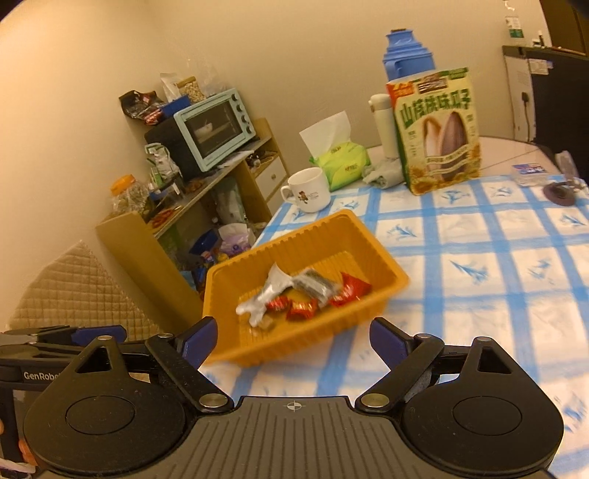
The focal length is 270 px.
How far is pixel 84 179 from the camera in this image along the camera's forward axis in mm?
874

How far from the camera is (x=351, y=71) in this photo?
3.303ft

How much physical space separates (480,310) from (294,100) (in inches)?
49.20

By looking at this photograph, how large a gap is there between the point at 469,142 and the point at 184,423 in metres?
0.631

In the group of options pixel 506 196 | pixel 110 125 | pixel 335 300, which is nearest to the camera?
pixel 335 300

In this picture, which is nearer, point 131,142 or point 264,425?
point 264,425

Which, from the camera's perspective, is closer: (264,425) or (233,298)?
(264,425)

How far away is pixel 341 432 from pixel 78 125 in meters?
1.349

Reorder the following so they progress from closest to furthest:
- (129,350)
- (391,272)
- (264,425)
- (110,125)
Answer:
(264,425)
(129,350)
(391,272)
(110,125)

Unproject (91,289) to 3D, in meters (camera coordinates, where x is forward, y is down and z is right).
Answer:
(0.760, 0.119, -0.702)

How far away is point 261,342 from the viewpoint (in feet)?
1.016

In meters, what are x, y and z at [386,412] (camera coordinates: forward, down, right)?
(0.053, 0.036, 0.021)

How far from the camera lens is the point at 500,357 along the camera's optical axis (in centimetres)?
6.5

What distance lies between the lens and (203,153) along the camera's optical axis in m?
1.088

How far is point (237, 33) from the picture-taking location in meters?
1.017

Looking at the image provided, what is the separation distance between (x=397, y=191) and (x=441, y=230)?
0.587 ft

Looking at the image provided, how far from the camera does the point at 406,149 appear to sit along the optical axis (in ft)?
1.547

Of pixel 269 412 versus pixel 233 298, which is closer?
pixel 269 412

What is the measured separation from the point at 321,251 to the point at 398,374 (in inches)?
16.36

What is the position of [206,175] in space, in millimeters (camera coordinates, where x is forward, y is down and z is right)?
(1116, -345, -380)

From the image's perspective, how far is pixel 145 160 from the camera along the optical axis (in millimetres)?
1133

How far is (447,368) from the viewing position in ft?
0.256

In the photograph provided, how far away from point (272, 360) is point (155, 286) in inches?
33.38
